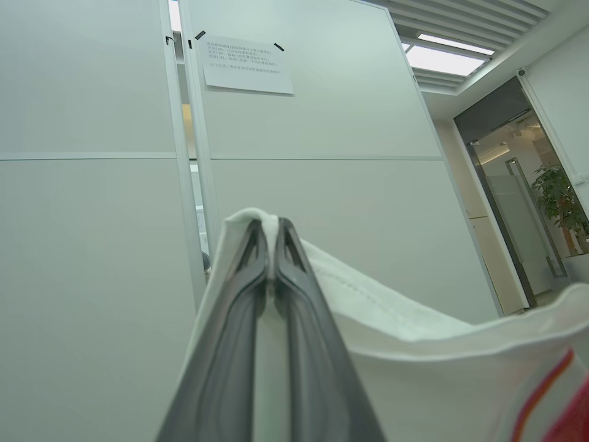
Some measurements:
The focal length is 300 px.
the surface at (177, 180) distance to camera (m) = 0.758
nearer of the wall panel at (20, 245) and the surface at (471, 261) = wall panel at (20, 245)
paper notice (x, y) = (246, 65)
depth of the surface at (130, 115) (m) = 0.744
